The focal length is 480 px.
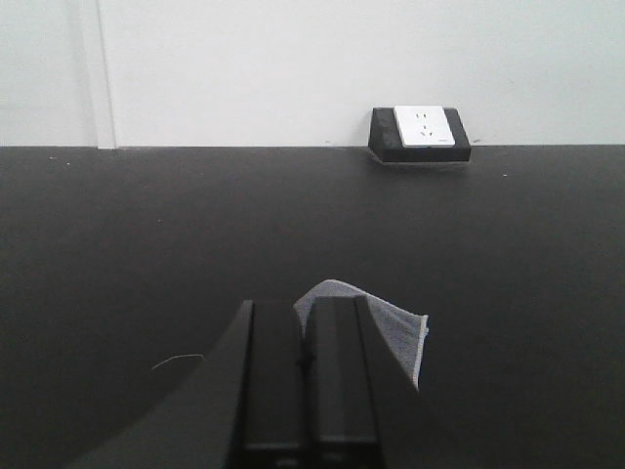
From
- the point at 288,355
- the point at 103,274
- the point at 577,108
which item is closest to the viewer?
the point at 288,355

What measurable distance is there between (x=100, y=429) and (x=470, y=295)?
31.6cm

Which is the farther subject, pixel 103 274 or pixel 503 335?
pixel 103 274

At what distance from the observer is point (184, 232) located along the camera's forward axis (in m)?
0.527

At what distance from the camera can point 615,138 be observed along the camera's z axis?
905 millimetres

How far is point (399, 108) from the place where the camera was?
2.635 ft

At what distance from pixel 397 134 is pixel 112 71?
451 mm

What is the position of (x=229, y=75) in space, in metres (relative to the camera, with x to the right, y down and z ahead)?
(-0.113, -0.217, 0.763)

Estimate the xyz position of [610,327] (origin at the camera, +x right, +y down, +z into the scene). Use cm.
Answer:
(25.8, 9.6, 40.4)

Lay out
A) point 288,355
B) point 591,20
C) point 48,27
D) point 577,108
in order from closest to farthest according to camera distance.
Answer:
point 288,355 → point 48,27 → point 591,20 → point 577,108

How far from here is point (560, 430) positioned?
30.6cm

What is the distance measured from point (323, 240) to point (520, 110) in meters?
0.536

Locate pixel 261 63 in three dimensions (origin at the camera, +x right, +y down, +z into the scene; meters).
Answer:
(-0.062, -0.235, 0.762)

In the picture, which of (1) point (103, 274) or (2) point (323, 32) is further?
(2) point (323, 32)

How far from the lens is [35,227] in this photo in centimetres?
52.4

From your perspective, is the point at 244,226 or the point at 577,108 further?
the point at 577,108

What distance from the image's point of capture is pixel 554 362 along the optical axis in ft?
1.192

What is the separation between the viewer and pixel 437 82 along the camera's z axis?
812 millimetres

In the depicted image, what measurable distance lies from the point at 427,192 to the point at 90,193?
439mm

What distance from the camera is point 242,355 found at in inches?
3.63

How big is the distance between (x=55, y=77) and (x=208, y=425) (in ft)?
2.562

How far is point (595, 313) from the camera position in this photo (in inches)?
16.64

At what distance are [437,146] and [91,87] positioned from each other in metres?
0.543
